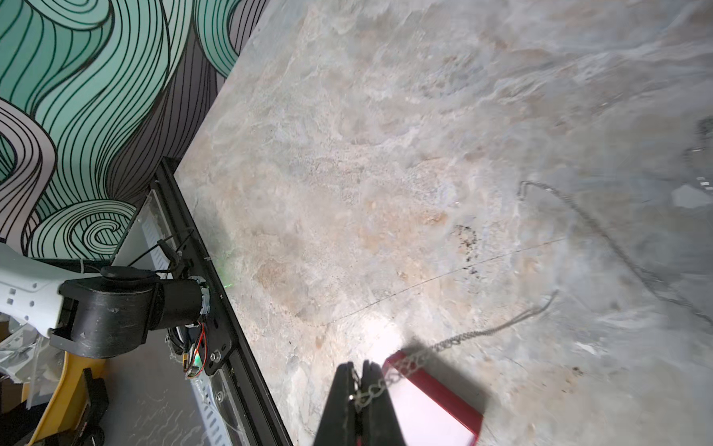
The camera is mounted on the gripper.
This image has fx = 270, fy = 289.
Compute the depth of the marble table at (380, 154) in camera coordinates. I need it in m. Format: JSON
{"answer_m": 0.291}
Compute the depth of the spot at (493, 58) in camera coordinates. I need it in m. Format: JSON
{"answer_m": 0.247}
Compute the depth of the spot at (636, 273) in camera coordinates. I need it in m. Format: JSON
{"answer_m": 0.179}
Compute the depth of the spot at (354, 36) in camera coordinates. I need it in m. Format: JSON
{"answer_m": 0.335}
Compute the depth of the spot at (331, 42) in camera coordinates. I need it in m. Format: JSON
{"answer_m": 0.355}
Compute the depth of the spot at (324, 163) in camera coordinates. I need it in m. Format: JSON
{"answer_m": 0.328}
